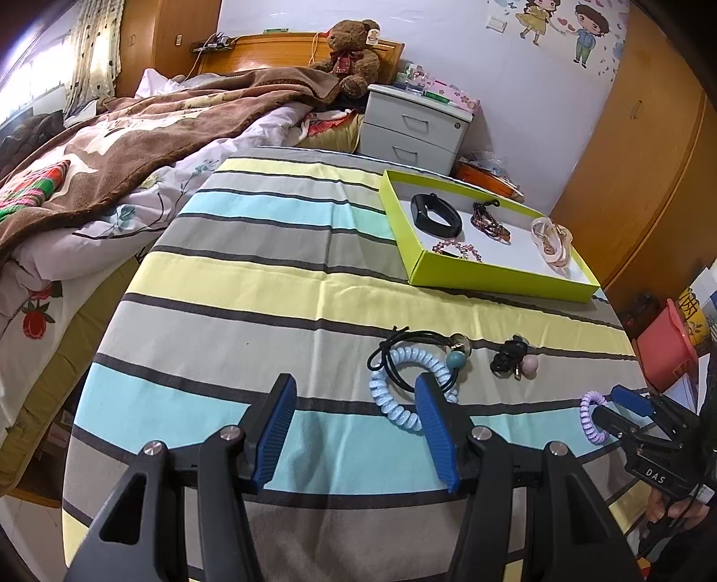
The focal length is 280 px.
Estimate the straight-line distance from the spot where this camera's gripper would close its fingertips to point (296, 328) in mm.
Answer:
55

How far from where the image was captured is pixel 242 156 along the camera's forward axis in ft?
1.043

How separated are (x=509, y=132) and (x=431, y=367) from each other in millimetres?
1466

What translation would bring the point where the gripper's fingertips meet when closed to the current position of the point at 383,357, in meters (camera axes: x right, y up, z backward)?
(0.017, 0.007, -0.023)

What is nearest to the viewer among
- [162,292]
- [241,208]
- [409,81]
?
[162,292]

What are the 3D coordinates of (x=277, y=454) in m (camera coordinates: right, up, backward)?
(-0.026, -0.050, -0.082)

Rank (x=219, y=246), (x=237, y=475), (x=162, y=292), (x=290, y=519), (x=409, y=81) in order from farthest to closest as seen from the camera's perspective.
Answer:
(x=409, y=81)
(x=219, y=246)
(x=162, y=292)
(x=290, y=519)
(x=237, y=475)

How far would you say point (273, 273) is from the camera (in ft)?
0.626

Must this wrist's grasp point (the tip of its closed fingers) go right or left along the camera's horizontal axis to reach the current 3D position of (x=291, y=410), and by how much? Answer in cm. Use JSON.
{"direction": "left", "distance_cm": 2.6}

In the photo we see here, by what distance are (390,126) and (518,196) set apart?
68.9 cm

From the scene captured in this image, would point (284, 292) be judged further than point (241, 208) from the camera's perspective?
No

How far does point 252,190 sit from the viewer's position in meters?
0.261

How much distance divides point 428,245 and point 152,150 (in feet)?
1.923

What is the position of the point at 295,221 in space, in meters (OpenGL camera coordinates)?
(-0.053, 0.077, -0.235)

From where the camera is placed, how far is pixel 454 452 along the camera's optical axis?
0.070m

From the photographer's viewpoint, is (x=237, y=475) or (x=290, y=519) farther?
(x=290, y=519)

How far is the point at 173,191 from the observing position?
36.6 centimetres

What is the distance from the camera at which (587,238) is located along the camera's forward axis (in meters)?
0.743

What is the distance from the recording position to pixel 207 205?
230 millimetres

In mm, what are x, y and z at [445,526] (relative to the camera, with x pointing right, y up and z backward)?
(48, -115, -105)

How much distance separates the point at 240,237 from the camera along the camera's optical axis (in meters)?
0.210

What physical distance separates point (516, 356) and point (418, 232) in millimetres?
150

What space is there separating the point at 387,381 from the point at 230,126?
75.2cm

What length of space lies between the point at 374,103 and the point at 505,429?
3.567 feet

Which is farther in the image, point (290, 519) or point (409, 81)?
point (409, 81)

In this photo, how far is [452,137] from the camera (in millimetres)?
823

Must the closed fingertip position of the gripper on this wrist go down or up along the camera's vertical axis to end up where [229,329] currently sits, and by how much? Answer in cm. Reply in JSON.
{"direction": "up", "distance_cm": 2.2}
